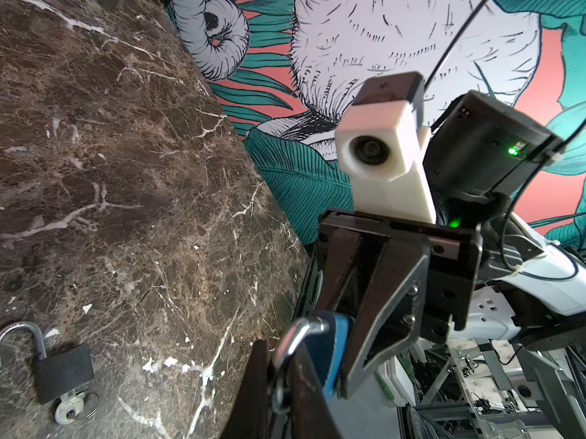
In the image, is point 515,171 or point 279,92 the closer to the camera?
point 515,171

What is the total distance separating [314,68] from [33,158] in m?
0.545

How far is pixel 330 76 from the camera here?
578 mm

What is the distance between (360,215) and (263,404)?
13.5 cm

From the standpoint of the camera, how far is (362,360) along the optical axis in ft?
0.403

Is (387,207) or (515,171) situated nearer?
(387,207)

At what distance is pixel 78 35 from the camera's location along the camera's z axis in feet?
1.011

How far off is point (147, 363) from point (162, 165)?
24.2 cm

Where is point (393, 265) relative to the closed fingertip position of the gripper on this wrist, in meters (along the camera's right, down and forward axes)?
(0.062, -0.025, 0.046)

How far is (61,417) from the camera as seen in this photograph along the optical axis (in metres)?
0.175

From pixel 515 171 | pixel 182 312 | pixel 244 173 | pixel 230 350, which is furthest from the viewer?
pixel 244 173

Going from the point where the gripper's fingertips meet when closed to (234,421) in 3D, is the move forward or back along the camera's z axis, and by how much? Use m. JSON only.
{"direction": "back", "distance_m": 0.035}

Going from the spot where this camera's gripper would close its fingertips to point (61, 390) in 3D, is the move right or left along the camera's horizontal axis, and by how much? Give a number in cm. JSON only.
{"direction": "left", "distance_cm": 16.5}

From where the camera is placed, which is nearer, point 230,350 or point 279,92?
point 230,350

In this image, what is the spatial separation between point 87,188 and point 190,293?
0.534ft

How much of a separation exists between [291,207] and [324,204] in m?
0.096

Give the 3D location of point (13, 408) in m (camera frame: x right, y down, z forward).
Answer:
(-0.192, 0.121, 0.160)

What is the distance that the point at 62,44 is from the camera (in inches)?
11.19

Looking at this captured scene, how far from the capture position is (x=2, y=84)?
8.50 inches

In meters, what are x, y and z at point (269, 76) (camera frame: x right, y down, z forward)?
(-0.062, -0.337, 0.606)

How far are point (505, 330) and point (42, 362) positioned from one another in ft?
1.719

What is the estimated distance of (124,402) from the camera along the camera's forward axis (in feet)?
0.707

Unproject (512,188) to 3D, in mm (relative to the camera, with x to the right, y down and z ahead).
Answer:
(166, -22, 197)

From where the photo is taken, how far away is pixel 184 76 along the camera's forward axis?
0.494 m

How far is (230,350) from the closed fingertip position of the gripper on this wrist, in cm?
28.2

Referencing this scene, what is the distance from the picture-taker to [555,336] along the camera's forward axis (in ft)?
1.123

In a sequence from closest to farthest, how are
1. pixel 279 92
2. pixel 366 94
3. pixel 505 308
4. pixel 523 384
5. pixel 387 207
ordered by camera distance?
pixel 366 94 → pixel 387 207 → pixel 505 308 → pixel 279 92 → pixel 523 384
